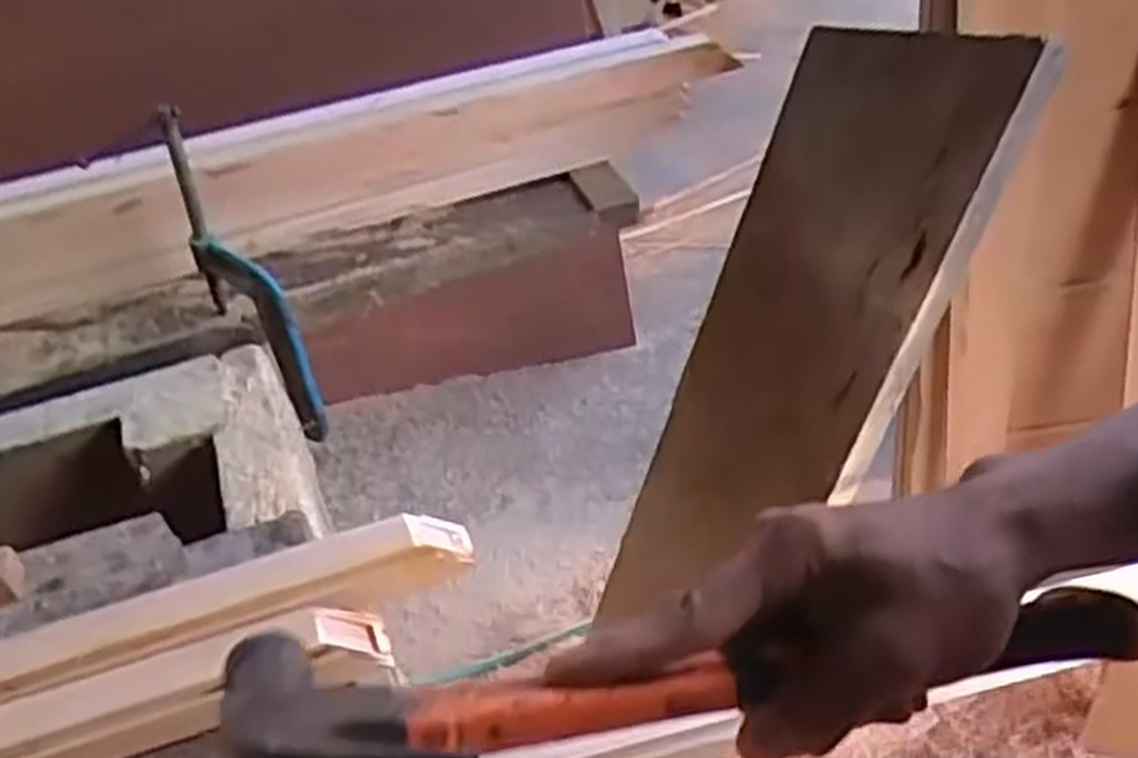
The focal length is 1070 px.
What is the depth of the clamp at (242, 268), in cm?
105.8
